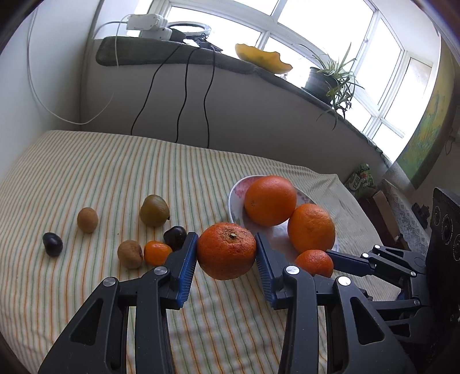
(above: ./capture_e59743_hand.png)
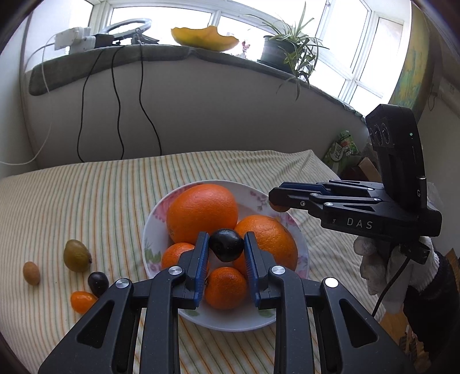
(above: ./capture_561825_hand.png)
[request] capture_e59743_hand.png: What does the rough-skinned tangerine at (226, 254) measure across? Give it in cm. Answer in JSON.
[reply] {"answer_cm": 3.6}
